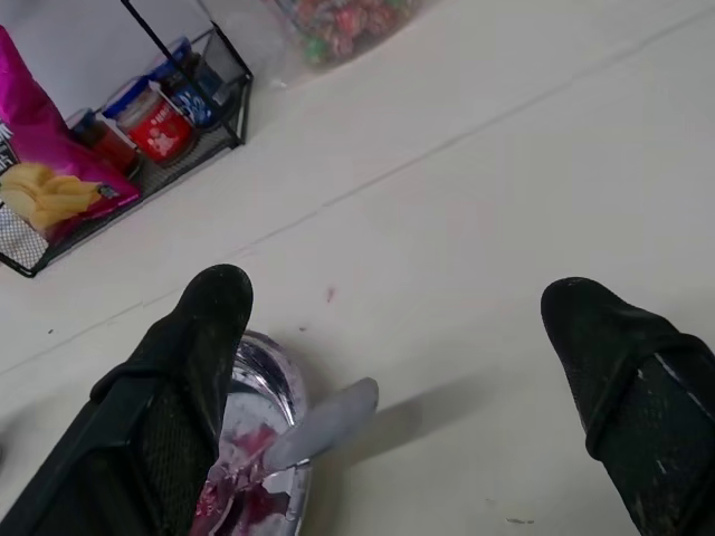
What depth does the camera see the spoon at <292, 444> at?
[A] 31 mm [B] 84 mm [C] 141 mm [D] 51 mm
=> [C] 141 mm
closer to camera: the spot at <397, 336> or the spot at <402, 70>?
[A] the spot at <397, 336> [B] the spot at <402, 70>
=> [A] the spot at <397, 336>
the depth at the spot at <105, 190>?
[A] 831 mm [B] 457 mm
=> [B] 457 mm
Does the spot at <255, 418> appear closer to the camera than the spot at <695, 494> in this picture?
[A] No [B] Yes
=> [A] No
depth from camera for the spot at <495, 150>
[A] 116 mm [B] 82 mm [C] 163 mm [D] 229 mm
=> [D] 229 mm
